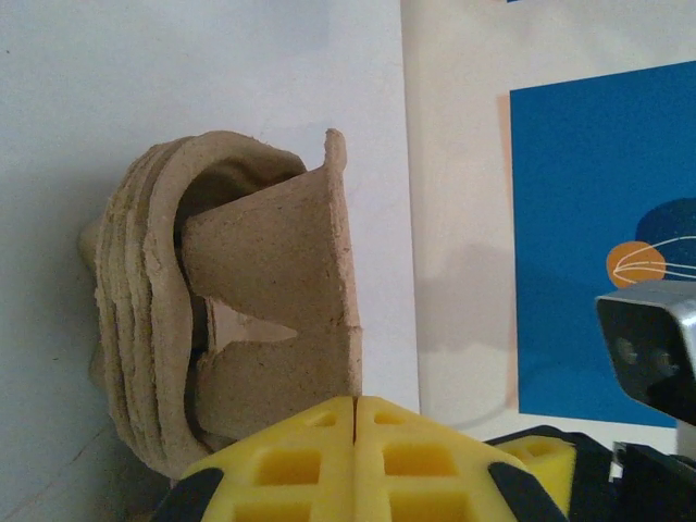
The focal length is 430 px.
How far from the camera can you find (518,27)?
535 millimetres

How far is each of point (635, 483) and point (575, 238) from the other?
42.2 centimetres

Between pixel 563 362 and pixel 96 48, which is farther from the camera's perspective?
pixel 563 362

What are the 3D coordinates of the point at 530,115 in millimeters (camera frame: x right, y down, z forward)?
(229, -182, 536)

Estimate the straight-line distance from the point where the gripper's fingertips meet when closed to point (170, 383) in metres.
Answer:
0.048

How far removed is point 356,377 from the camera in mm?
96

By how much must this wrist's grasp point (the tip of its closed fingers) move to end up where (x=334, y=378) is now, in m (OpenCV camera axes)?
(-0.005, -0.007, 0.006)

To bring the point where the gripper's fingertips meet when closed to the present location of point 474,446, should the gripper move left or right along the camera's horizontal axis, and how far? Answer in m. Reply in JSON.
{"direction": "right", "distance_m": 0.019}

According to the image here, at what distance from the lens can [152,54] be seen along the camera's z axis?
0.566 ft

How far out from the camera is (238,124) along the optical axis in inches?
8.85

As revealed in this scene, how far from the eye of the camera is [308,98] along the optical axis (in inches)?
11.75

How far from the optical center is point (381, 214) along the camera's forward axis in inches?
17.37

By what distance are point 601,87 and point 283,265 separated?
0.552 metres

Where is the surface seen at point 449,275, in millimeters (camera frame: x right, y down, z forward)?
(137, 21, 582)

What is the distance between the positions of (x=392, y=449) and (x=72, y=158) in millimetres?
137

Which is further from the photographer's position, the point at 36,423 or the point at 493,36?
the point at 493,36

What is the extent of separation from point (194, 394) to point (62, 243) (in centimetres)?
6.7

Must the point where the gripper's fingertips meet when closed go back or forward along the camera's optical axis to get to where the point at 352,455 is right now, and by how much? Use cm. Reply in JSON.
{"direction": "back", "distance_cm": 2.7}

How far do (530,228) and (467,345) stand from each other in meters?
0.174

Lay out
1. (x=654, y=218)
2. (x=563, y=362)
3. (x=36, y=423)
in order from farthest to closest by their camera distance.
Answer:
(x=563, y=362), (x=654, y=218), (x=36, y=423)

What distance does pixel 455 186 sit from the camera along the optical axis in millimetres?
574

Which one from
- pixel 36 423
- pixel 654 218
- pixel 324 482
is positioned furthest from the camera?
pixel 654 218

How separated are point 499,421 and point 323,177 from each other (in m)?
0.562

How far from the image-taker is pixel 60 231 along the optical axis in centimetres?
13.6

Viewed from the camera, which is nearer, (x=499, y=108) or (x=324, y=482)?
(x=324, y=482)

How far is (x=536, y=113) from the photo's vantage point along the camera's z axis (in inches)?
21.00

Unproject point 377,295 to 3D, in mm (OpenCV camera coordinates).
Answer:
(29, 35, 426)
